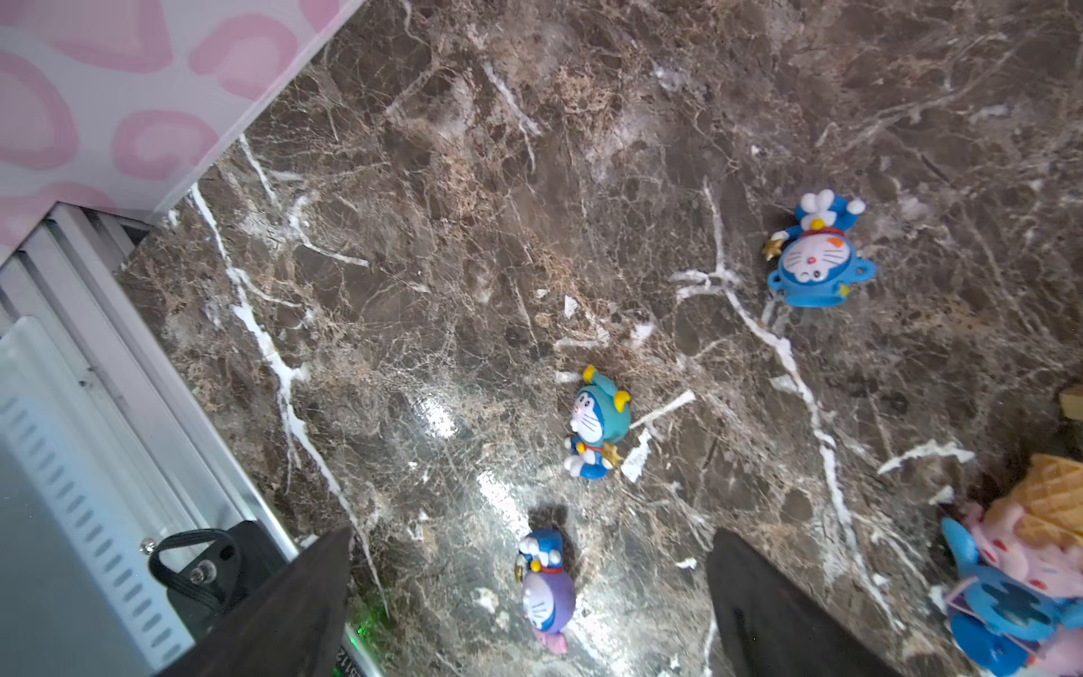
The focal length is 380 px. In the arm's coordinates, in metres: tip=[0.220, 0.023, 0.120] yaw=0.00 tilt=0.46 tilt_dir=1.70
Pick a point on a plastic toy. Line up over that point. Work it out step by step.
Plastic toy: pixel (599, 424)
Spot straight below the gripper: (542, 431)
Gap right in the image ~ 0.028 m
Gap up in the image ~ 0.011 m
Image right, in the arm's axes = (cos(yaw), sin(yaw)) = (cos(0.00), sin(0.00)) = (1.000, 0.000)
Image up, in the arm's axes = (-sin(yaw), cos(yaw)) = (0.000, 1.000)
Move = gap right * image right + gap up * image up = 0.028 * (1.000, 0.000) + 0.011 * (0.000, 1.000) = (0.028, 0.011) m
New position = tip + move = (0.220, 0.023) + (0.028, 0.011) = (0.248, 0.034) m
Distance to move = sqrt(0.028**2 + 0.011**2) = 0.030 m
Lined up already (within 0.02 m)? 0.030 >= 0.02, so no
